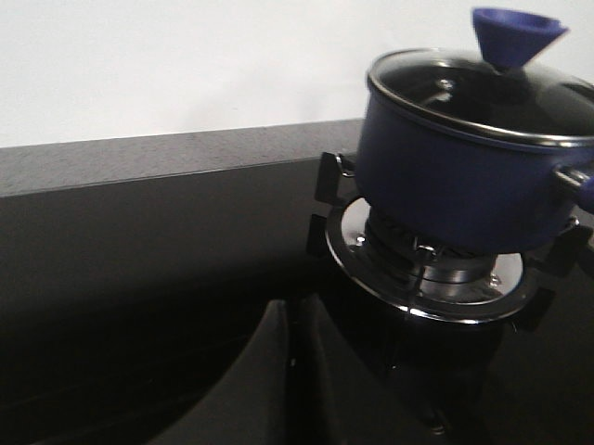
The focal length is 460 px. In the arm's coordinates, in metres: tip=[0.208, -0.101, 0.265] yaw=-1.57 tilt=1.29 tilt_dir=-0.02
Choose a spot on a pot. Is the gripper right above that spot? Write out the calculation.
Pot: pixel (475, 153)
Where the gripper would land: below the picture
Error right in the picture ≈ 0.101 m
Error up in the picture ≈ 0.146 m
Picture right, in the arm's axes = (cos(yaw), sin(yaw)) = (cos(-1.57), sin(-1.57)) = (0.001, -1.000)
Picture up, in the arm's axes = (-sin(yaw), cos(yaw)) = (1.000, 0.001)
Move = error right × picture right + error up × picture up = 0.101 × (0.001, -1.000) + 0.146 × (1.000, 0.001) = (0.146, -0.101) m
New position = tip + move = (0.208, -0.101) + (0.146, -0.101) = (0.354, -0.202) m
Length of the move = √(0.146² + (-0.101)²) = 0.178 m
Lined up (within 0.02 m)? 0.178 ≥ 0.02, so no
